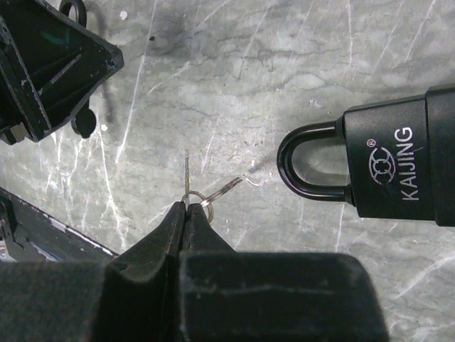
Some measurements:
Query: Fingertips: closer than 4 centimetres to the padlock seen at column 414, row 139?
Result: Nope
